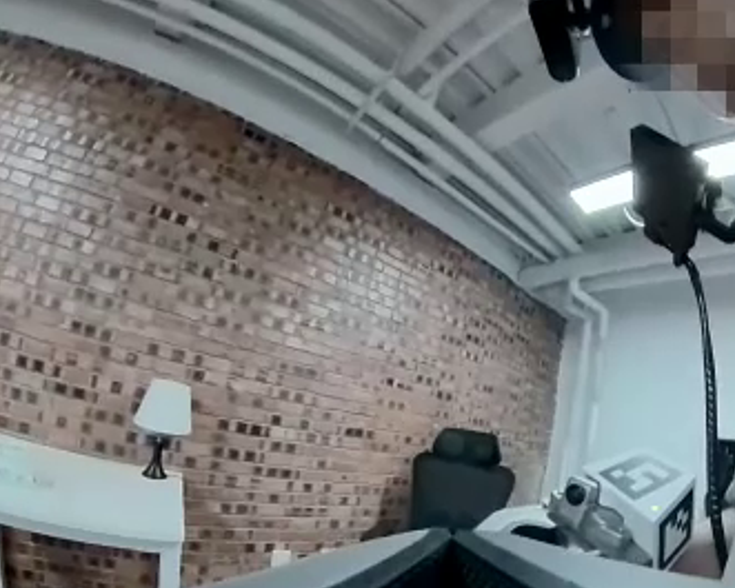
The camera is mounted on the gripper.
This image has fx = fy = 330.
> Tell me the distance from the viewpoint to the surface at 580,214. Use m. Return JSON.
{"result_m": 2.30}
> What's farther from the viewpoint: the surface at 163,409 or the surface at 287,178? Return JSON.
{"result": "surface at 287,178"}
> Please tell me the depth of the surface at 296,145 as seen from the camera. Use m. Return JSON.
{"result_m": 1.74}
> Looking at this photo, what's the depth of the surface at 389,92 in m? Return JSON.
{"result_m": 1.47}
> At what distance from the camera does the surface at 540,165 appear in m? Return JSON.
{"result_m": 2.05}
